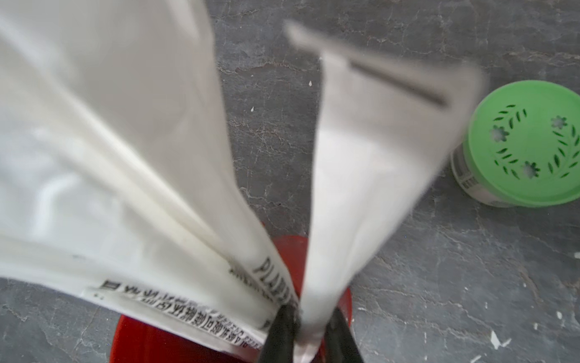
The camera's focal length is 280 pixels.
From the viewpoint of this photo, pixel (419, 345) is 19 centimetres away.
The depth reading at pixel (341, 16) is 24 centimetres.
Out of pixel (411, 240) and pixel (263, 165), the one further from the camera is pixel (263, 165).
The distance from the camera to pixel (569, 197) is 14 centimetres.
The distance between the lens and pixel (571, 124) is 14 centimetres.
